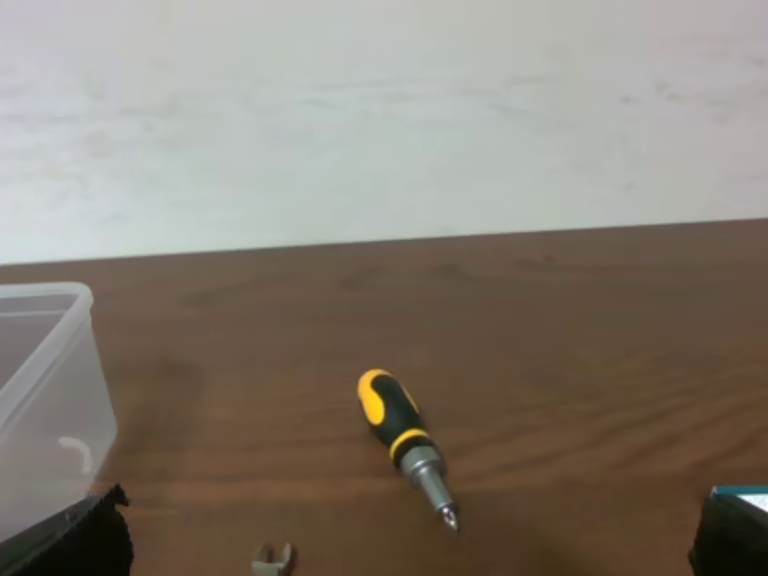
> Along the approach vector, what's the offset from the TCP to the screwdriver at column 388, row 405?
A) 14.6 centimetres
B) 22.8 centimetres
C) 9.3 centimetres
B
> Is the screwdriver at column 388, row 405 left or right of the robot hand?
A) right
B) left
B
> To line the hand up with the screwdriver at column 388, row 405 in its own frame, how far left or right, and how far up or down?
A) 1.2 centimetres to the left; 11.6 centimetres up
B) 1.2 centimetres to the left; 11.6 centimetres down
B
